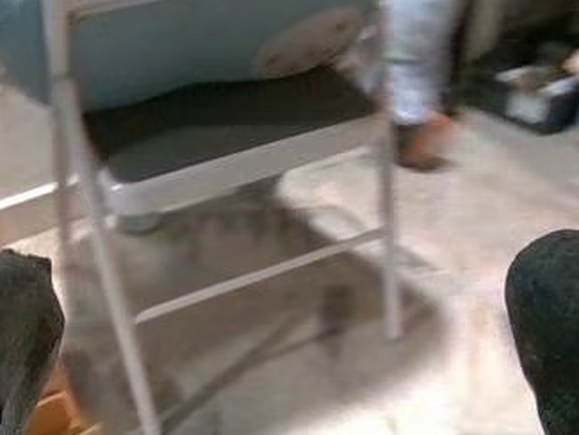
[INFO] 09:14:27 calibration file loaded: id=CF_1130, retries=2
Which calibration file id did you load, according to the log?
CF_1130
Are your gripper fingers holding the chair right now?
No, they aren't holding it.
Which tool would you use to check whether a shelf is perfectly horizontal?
A spirit level.
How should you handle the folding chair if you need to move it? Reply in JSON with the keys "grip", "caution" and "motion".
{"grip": "hold a firm part of the metal frame", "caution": "keep clear of the hinges and check that nothing is resting on the seat", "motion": "lift slowly and keep it level"}
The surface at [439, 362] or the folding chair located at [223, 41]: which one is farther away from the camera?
surface at [439, 362]
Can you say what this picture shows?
A slightly blurry view of a light-framed folding chair with a dark seat on a pale floor, with a dark container of items in the background and dark gripper tips at the sides.
